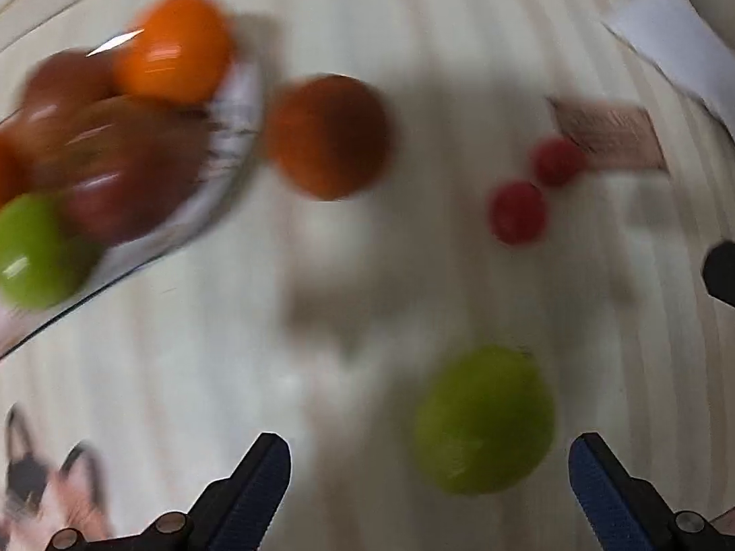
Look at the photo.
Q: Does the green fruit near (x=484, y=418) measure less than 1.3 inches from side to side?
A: no
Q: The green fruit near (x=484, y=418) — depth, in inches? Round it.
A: 6 inches
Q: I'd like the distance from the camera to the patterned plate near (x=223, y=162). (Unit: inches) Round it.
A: 6 inches
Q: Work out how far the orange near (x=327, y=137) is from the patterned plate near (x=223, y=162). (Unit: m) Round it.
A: 0.06 meters
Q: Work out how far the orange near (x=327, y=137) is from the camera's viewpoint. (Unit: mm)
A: 141 millimeters
